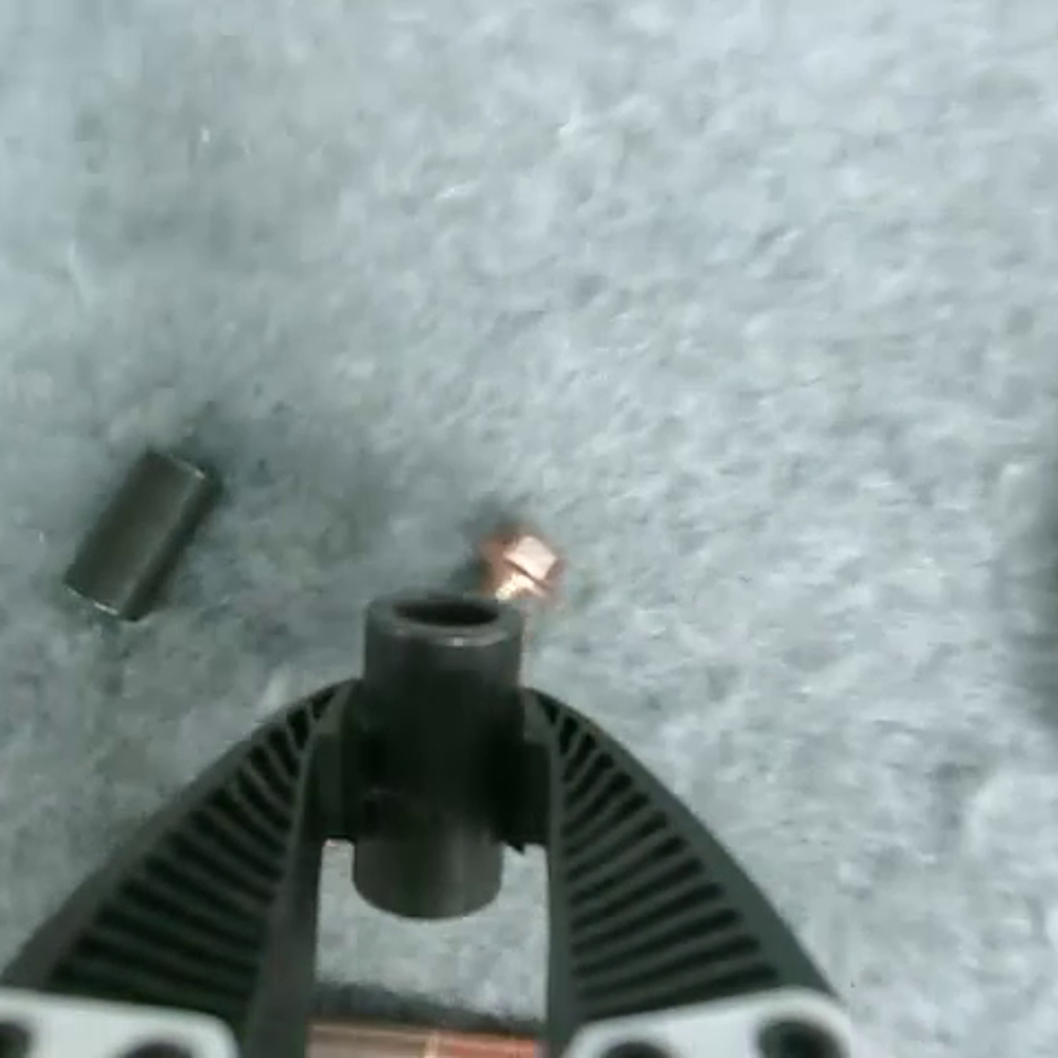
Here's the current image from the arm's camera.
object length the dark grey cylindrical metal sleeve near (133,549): 3.4 centimetres
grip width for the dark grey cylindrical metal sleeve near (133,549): 1.8 centimetres
